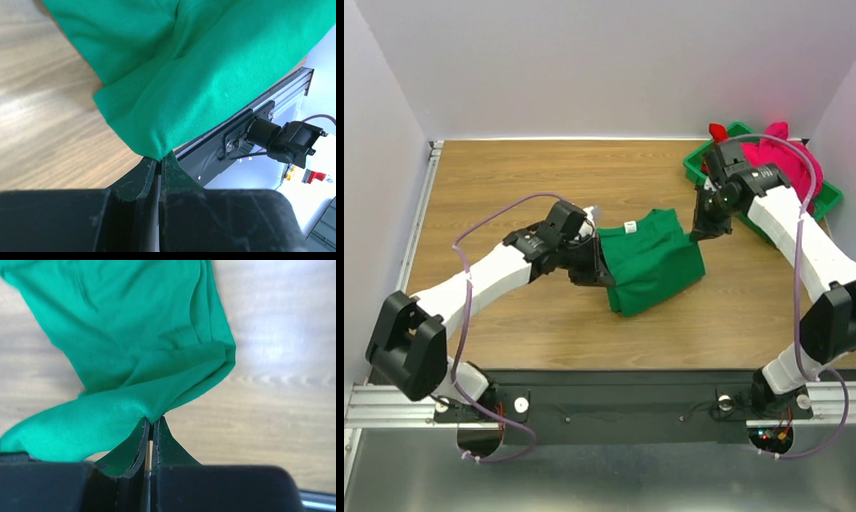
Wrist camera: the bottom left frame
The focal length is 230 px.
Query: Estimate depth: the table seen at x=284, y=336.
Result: 26.8 centimeters.
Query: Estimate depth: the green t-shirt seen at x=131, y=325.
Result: 28.9 centimeters.
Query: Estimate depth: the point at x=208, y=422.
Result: 34.2 centimeters.
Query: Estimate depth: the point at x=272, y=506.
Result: 3.0 centimeters.
